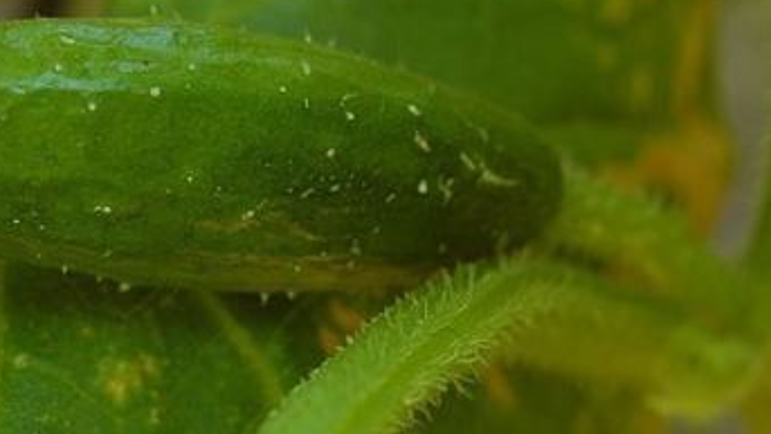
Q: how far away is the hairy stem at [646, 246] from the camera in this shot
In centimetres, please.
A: Approximately 26 centimetres
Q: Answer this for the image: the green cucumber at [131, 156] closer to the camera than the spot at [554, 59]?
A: Yes
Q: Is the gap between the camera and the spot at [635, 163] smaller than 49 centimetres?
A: Yes
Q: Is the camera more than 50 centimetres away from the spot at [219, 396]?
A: No
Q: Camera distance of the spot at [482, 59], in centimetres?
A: Approximately 27 centimetres
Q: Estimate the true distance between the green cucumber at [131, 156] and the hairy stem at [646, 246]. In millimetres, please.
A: Approximately 58 millimetres
